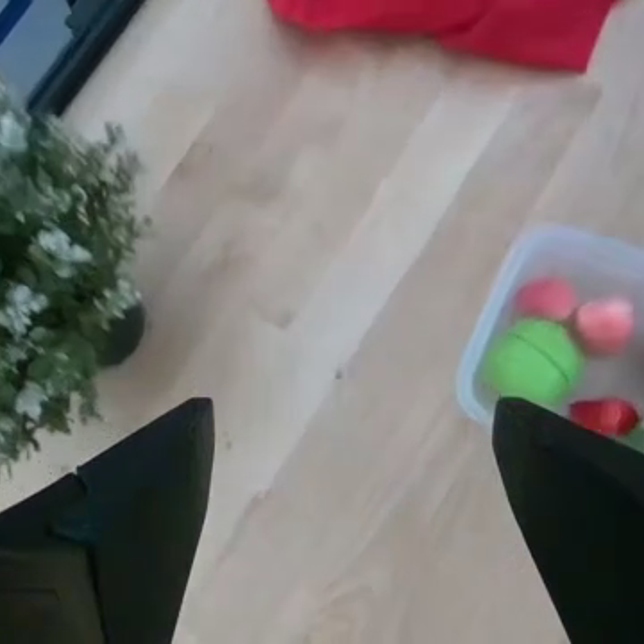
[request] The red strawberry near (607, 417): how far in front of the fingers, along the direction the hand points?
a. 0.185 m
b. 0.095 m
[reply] a.
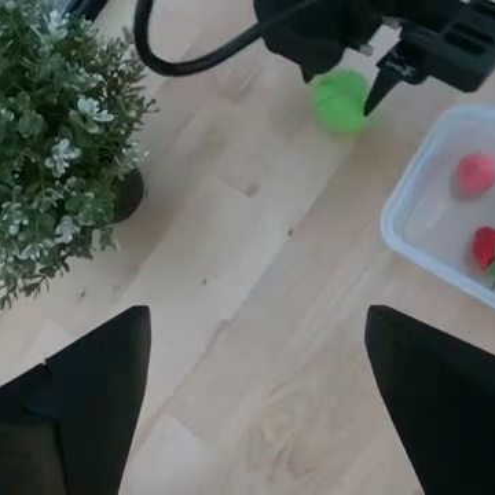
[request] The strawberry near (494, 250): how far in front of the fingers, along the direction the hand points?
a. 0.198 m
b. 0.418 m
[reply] a.
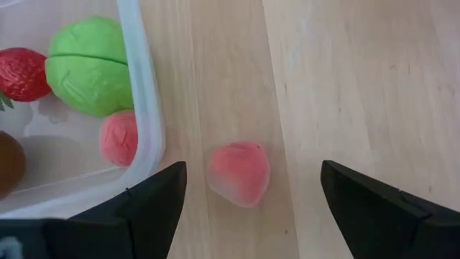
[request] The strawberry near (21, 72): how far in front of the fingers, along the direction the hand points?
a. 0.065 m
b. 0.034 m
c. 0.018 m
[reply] b.
